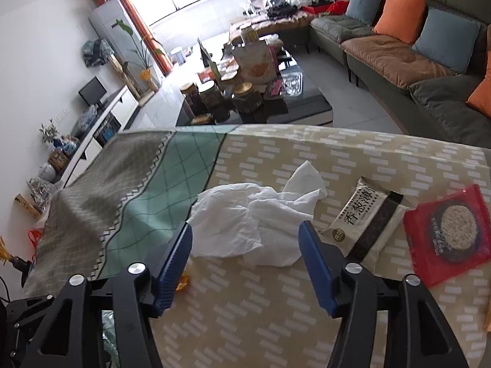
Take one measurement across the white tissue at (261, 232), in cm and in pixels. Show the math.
Real span ≈ 6.4 cm
Endpoints: (247, 182), (271, 265)
Span in pixels = √((271 − 247)² + (265 − 182)²) = 86 px
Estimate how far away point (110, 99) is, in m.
2.307
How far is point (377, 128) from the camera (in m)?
1.090
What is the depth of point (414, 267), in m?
0.100
